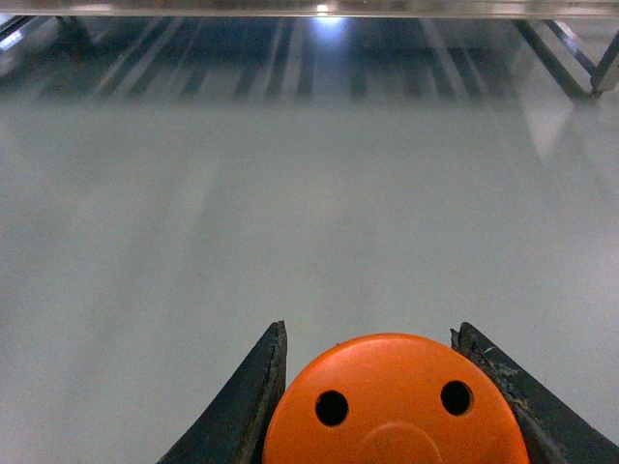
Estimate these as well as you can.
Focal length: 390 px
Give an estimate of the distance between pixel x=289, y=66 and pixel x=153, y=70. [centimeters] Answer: Estimated: 47.6 cm.
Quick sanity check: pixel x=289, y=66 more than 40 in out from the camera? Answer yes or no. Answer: yes
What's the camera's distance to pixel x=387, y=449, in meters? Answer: 0.064 m or so.
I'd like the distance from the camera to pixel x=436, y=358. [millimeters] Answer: About 72 mm from the camera.
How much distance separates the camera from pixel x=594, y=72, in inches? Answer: Pixel x=594, y=72 sits about 46.9 in away.
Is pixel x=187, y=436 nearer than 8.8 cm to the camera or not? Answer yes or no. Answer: yes
